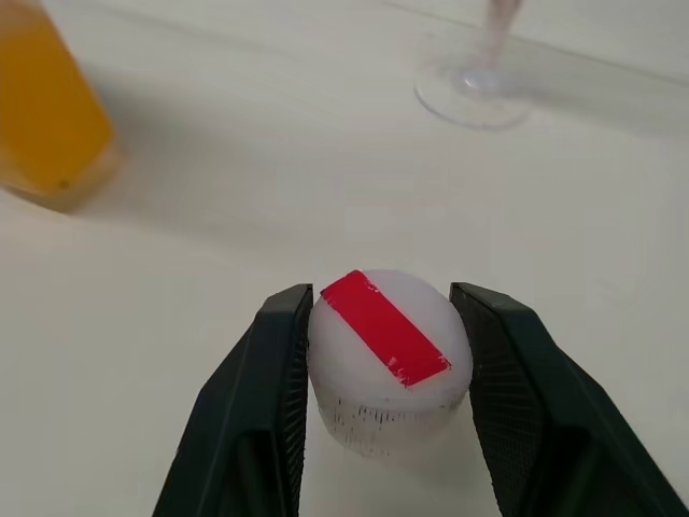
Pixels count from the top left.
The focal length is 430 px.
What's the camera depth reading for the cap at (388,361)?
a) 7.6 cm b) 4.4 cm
a
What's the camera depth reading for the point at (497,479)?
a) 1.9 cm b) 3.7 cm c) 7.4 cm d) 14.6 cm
c
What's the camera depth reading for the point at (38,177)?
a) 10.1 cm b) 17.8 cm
b
